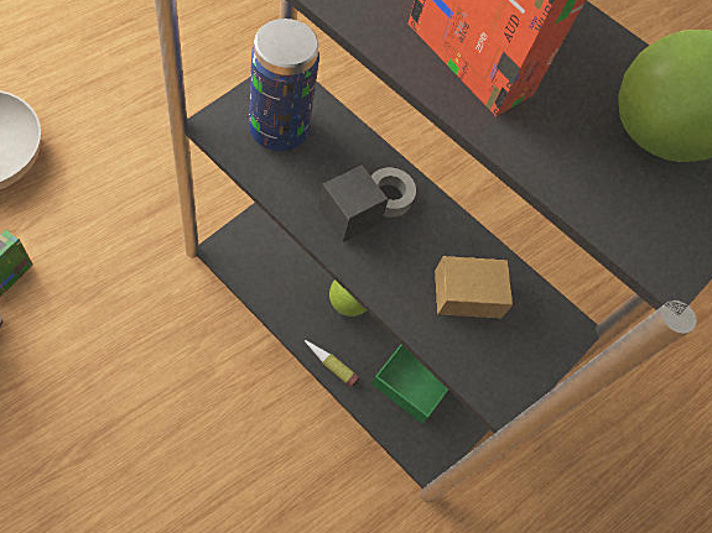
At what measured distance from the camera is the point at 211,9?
1.355 meters

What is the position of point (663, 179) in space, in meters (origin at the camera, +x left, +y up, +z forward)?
(-0.200, 0.057, 0.500)

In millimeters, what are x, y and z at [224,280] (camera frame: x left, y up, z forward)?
(200, -21, 1103)

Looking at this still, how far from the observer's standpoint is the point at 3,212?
1108 millimetres

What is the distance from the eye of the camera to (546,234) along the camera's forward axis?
123.7cm

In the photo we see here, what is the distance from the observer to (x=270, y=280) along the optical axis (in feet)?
3.657

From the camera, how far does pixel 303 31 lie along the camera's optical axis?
0.740 m

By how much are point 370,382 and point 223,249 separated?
305mm

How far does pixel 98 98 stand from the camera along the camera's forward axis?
122.9 cm

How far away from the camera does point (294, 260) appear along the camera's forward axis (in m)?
1.136

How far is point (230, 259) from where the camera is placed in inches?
44.11

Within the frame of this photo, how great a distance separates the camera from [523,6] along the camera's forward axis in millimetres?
435

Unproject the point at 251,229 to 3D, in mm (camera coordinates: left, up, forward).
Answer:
(165, 59, 1149)

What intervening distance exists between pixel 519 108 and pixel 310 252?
13.39 inches

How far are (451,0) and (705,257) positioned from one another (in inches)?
8.97
